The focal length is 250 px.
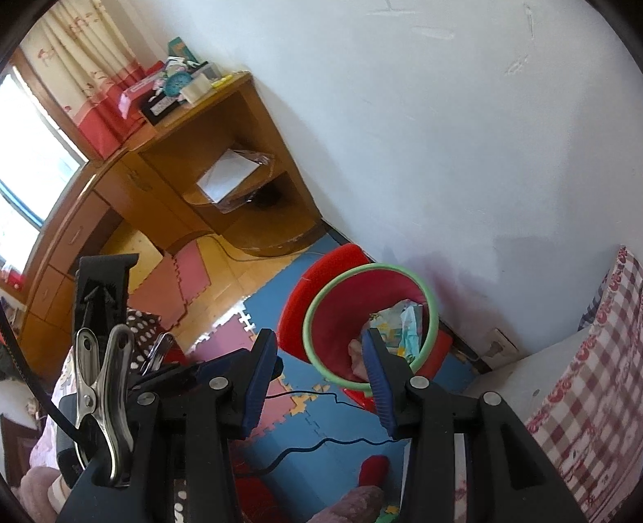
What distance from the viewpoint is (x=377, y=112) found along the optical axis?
332mm

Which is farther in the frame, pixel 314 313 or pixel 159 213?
pixel 159 213

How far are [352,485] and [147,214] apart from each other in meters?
1.67

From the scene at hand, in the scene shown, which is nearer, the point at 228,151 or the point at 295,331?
the point at 295,331

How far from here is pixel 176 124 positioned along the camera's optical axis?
573 mm

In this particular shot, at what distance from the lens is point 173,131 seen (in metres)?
0.59

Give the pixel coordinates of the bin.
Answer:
(306, 323)

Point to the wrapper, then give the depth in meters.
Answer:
[404,327], 0.457 meters

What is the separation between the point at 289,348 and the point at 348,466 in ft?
1.93

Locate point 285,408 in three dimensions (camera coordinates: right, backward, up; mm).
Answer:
(-139, -853, -570)

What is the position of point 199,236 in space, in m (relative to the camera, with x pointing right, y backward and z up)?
(-0.807, -1.526, 0.172)

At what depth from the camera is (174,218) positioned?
1.32 m

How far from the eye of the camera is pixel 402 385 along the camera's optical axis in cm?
7.8

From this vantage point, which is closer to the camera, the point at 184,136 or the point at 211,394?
the point at 211,394

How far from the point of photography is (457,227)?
1.237 ft

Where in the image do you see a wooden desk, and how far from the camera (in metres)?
(165, 188), 0.978 metres

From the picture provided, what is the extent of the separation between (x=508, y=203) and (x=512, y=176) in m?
0.04

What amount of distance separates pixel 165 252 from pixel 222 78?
1.39 metres

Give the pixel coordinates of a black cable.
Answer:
[320, 442]

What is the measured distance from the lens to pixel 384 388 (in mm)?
82

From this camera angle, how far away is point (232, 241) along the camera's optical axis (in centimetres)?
123.9
